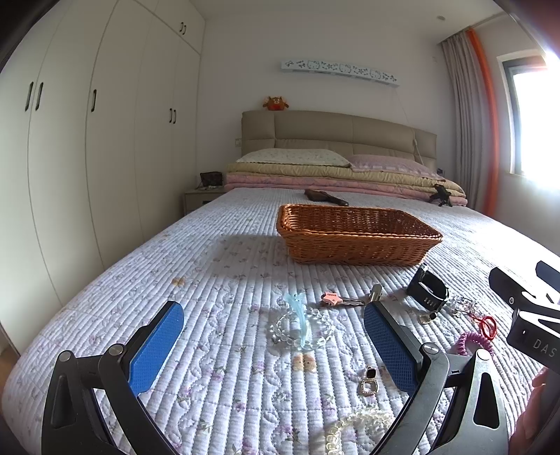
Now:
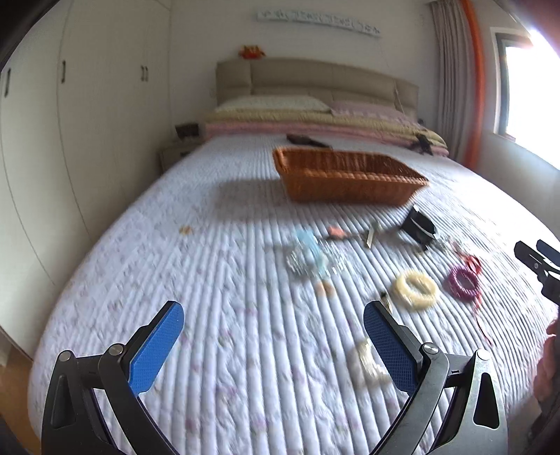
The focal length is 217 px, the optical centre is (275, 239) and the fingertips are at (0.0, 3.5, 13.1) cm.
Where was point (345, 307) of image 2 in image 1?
[322, 384]
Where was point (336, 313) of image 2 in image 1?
[309, 390]
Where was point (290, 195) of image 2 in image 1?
[291, 254]
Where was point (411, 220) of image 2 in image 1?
[417, 282]
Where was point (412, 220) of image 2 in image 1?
[419, 283]
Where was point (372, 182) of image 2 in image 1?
[379, 241]
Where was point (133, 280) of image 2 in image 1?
[117, 320]
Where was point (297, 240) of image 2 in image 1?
[287, 305]
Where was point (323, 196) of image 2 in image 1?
[325, 256]
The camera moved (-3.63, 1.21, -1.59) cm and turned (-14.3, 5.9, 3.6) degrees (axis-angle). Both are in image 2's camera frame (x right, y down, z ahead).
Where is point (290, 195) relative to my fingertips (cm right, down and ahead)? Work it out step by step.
In image 1: (291, 254)
Lens distortion: small
Corrected for the turn = (291, 254) rotated by (14.3, -5.9, -3.6) degrees = (268, 199)
Shift in x = 268 - 290 = -22 px
Pixels from centre = 268 - 275 = -7 px
Depth = (focal length * move right - pixels from centre * move ahead) / shift = (217 * (-3.63) - (-7) * (-1.59)) / (-22) = (-787.71 - 11.13) / (-22) = -798.84 / (-22) = 36.3 cm
Right of the camera ≈ 2.6 cm
Down from the camera ≈ -7.5 cm
From the fingertips = (right, down, depth) - fingertips = (2.6, -7.5, 36.3) - (0.0, 3.5, 13.1) = (2.6, -11.0, 23.2) cm
If I closed now, would that point be between the fingertips? no
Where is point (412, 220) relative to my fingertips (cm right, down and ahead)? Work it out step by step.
In image 1: (419, 283)
Lens distortion: noticeable, but triangulation still works here
Corrected for the turn = (419, 283) rotated by (14.3, -5.9, -3.6) degrees = (388, 220)
Shift in x = 388 - 412 = -24 px
Pixels from centre = 388 - 275 = 113 px
Depth = (focal length * move right - pixels from centre * move ahead) / shift = (217 * (-3.63) - 113 * (-1.59)) / (-24) = (-787.71 - (-179.67)) / (-24) = -608.04 / (-24) = 25.3 cm
Right of the camera ≈ 18.9 cm
Down from the camera ≈ -2.6 cm
From the fingertips = (right, down, depth) - fingertips = (18.9, -2.6, 25.3) - (0.0, 3.5, 13.1) = (18.9, -6.1, 12.2) cm
If I closed now, would that point be between the fingertips? no
